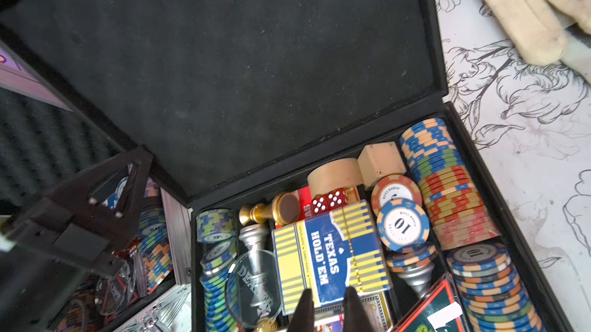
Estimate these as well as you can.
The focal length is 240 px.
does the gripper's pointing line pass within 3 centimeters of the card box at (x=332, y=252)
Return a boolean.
False
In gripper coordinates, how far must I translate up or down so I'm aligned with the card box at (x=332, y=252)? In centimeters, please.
6 centimeters down.
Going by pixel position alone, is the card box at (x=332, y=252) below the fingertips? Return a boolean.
False.
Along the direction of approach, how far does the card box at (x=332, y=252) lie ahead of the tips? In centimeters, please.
8 centimeters.
